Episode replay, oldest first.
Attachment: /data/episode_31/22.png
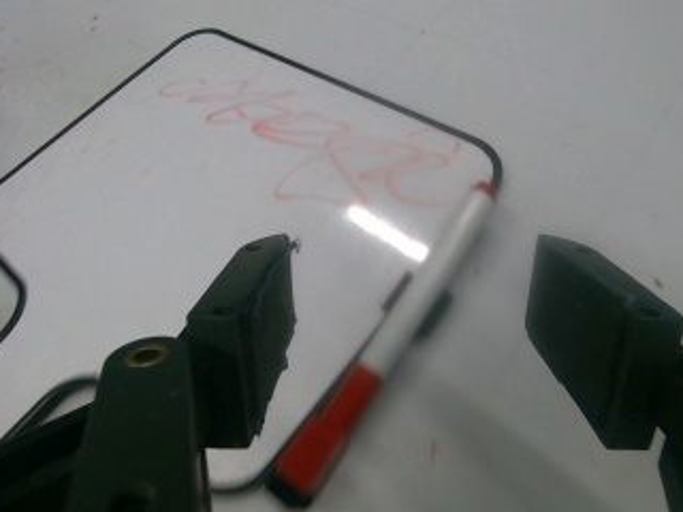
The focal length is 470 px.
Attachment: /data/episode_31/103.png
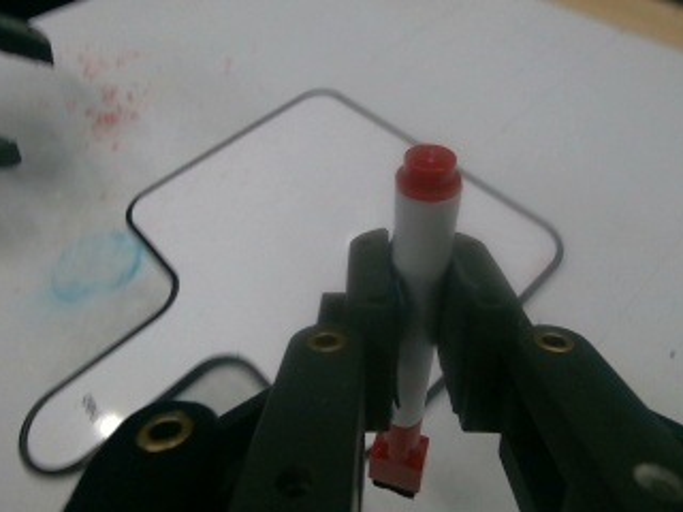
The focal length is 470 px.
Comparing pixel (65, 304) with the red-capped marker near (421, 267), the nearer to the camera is the red-capped marker near (421, 267).
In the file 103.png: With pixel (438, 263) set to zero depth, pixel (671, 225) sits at 14.9 cm.
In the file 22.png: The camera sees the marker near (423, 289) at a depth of 15.7 cm.
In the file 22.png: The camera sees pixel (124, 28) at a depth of 29.5 cm.
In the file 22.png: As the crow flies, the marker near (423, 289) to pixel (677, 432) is 9.7 cm.
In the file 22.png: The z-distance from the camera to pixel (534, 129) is 18.8 cm.
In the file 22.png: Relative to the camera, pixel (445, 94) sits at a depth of 20.8 cm.
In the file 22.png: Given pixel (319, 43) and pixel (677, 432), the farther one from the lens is pixel (319, 43).
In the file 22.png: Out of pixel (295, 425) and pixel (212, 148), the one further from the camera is pixel (212, 148).
